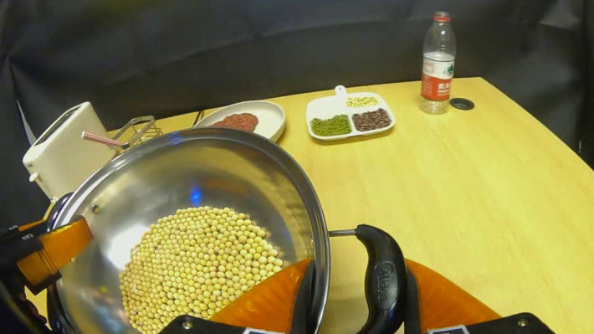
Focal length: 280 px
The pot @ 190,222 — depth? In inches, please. About 9.8 in from the camera.
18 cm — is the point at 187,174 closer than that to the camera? No
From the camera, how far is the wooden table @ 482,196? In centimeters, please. 29.3 cm.
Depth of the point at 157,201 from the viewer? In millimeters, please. Around 262 mm.
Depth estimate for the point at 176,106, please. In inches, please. The depth is 26.2 in.
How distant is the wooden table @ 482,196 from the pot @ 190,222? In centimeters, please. 35.3 cm
